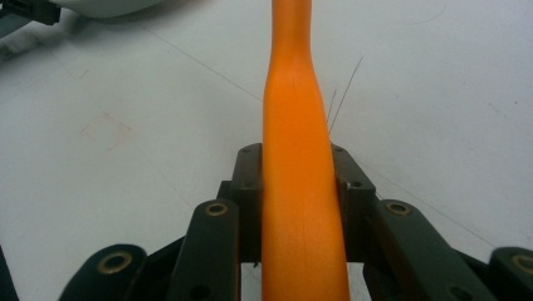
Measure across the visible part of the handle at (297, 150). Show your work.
True size ≈ 2.3 cm
Endpoints: (263, 152), (331, 149)
Size in the image = √((331 − 263)² + (152 − 149)²) = 68 px
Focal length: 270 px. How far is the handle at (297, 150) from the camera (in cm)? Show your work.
Distance = focal length × true size / size in the image = 270 × 2.3 / 68 = 9.1 cm
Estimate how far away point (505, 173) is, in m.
0.152
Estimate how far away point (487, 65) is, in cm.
19.2
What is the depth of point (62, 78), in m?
0.277
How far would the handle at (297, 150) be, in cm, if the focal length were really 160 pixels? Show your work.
Distance = focal length × true size / size in the image = 160 × 2.3 / 68 = 5.4 cm
